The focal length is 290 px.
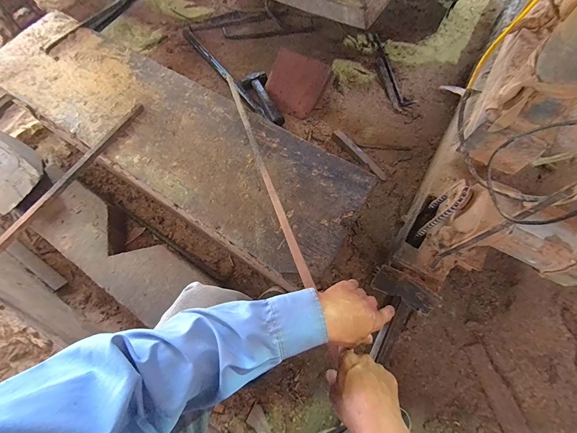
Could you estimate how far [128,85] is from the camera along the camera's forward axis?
2.651 ft

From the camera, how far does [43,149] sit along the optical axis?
1.062m

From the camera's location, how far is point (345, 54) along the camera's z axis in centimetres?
122.6

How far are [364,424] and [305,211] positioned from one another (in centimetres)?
42.3

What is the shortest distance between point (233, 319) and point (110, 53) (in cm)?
92.5

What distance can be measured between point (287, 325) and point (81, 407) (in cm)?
19.5

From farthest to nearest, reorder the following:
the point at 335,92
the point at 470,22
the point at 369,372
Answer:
the point at 470,22 > the point at 335,92 > the point at 369,372

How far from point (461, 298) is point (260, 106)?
3.109 feet

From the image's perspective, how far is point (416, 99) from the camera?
44.54 inches

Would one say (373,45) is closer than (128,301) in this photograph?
No

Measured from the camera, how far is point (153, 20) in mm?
1294

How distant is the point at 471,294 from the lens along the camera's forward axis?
33.77 inches

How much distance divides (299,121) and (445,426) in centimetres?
104.2

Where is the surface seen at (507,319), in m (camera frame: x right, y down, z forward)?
(0.633, 0.297, 0.825)

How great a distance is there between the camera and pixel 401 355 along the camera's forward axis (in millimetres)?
796

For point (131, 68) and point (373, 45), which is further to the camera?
point (373, 45)

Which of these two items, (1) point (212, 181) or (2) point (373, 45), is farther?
(2) point (373, 45)

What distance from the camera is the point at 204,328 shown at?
0.313m

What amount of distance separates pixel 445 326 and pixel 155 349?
0.808m

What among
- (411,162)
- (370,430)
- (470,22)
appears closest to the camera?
(370,430)

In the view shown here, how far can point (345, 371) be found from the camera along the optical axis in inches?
13.87

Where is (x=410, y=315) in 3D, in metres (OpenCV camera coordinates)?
(0.350, 0.283, 0.820)

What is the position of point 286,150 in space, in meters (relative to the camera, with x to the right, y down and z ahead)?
(-0.004, -0.165, 0.715)
